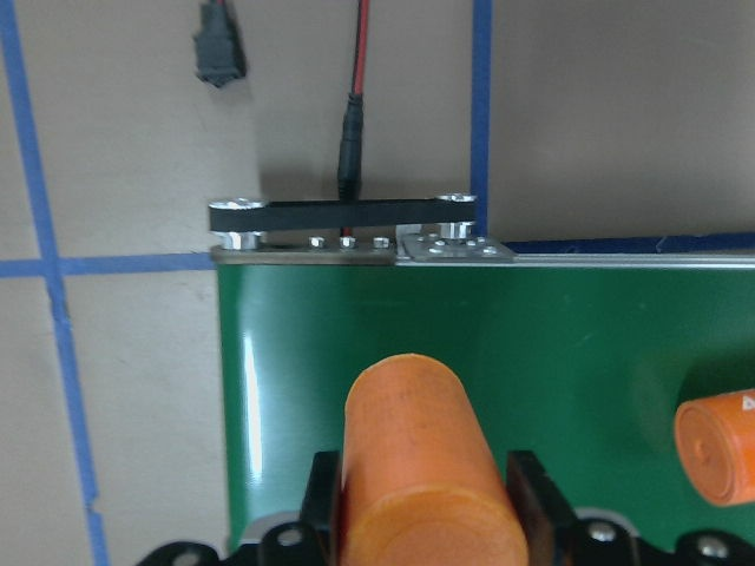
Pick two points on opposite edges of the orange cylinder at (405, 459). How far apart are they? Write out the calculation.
Physical size ≈ 3.9 cm
Endpoints: (343, 459), (493, 459)
Apparent size = 493 - 343 = 150 px
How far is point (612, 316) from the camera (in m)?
0.249
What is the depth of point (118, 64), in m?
0.279
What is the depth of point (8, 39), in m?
0.274
